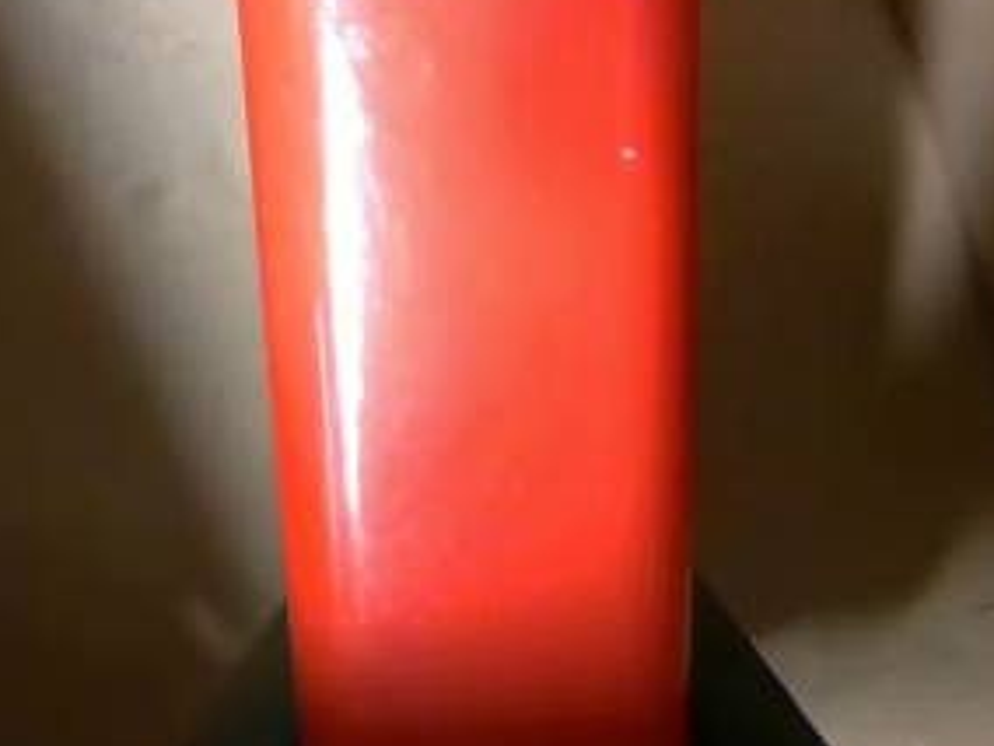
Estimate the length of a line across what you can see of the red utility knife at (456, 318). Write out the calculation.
Actual size ≈ 2.1 cm
Endpoints: (267, 318), (691, 318)
Size in pixels = 691 − 267 = 424 px
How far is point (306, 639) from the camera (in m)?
0.058
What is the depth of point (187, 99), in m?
0.113
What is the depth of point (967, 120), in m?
0.110
